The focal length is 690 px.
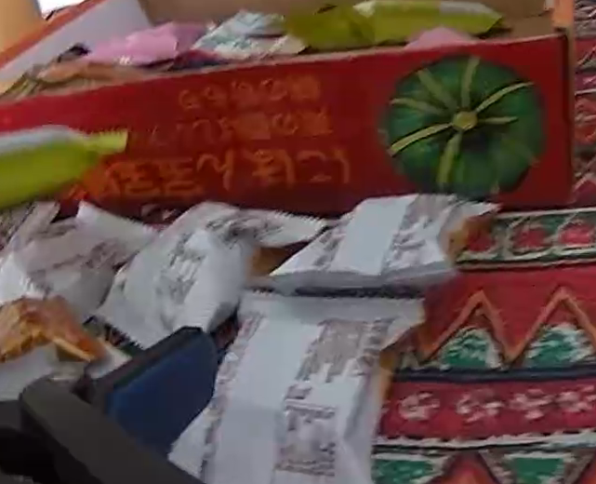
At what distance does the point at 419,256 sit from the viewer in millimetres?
205

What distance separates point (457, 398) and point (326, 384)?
0.038 meters

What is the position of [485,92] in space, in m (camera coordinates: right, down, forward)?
(0.062, -0.050, 0.221)

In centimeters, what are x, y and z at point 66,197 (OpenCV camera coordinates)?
(-11.3, -1.9, 32.4)

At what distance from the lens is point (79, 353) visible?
0.192 m

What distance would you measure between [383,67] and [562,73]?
0.060 m

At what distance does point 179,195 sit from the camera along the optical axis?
29.7 centimetres

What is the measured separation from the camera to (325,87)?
23.9cm

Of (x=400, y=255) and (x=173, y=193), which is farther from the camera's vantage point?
(x=173, y=193)

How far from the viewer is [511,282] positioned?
21.8 centimetres

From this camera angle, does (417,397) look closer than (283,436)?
No

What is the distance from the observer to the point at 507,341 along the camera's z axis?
197mm

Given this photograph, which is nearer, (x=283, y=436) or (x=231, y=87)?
(x=283, y=436)

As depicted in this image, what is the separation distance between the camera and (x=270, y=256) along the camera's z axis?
243 mm

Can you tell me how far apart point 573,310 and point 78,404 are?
15.9cm

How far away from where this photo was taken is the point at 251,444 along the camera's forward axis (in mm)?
165

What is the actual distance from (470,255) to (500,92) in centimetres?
5.7

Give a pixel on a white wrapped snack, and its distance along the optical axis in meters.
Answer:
(307, 417), 0.167 meters
